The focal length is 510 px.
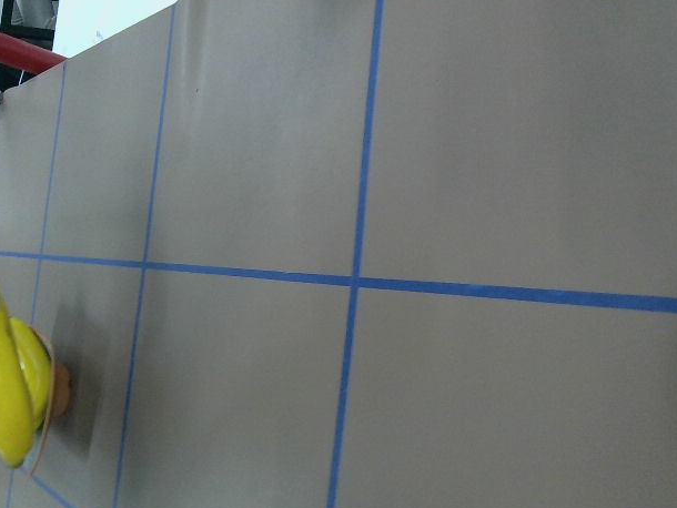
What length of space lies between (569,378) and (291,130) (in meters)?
0.38

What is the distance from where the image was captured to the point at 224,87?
673mm

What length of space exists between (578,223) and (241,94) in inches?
17.45

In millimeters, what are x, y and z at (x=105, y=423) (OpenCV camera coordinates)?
(-356, 259, 779)

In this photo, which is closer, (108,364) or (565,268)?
(565,268)

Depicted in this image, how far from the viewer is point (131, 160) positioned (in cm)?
81.4

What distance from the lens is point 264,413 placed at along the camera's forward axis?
0.56m

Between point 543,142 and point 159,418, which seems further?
point 159,418

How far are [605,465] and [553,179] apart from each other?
206 mm

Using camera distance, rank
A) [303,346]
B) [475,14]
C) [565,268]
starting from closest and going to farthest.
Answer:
[565,268] < [475,14] < [303,346]

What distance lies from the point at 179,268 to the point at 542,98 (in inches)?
19.67

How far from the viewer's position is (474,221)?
427 millimetres

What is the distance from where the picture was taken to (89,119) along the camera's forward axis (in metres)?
0.93

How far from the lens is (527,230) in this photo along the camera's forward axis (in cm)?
39.8

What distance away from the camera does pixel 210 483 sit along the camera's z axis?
0.61 m

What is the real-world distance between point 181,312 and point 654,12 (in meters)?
0.59

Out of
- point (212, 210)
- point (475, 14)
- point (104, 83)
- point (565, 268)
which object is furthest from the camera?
point (104, 83)

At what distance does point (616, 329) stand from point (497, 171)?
150mm

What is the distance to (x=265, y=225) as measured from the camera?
0.59m

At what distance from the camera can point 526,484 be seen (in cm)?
37.8

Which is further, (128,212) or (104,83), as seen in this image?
(104,83)

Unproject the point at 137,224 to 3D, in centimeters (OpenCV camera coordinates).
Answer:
(-30.9, -4.5, 78.3)

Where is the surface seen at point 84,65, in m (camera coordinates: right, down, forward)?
(-0.481, -0.357, 0.967)
